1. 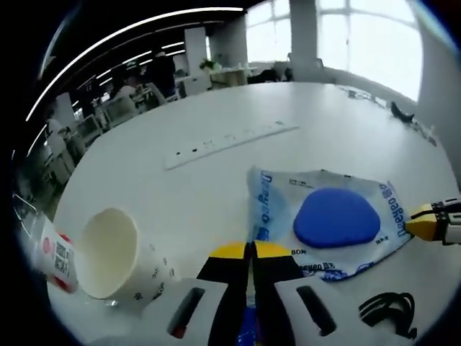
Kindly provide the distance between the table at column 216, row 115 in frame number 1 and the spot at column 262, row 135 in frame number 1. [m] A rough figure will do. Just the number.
0.18
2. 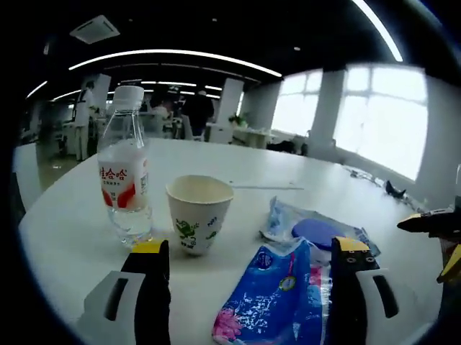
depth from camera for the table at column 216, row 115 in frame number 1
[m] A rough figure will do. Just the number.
0.40
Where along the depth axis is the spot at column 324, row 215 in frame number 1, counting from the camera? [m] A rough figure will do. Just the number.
0.14
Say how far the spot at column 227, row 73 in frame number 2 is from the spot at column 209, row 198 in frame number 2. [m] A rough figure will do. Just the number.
5.94
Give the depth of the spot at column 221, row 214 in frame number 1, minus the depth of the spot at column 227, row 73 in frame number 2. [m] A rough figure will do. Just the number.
-4.54
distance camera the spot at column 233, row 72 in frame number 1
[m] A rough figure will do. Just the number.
2.73
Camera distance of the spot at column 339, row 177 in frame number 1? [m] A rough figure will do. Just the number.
0.18
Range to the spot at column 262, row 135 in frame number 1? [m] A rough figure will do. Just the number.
0.30
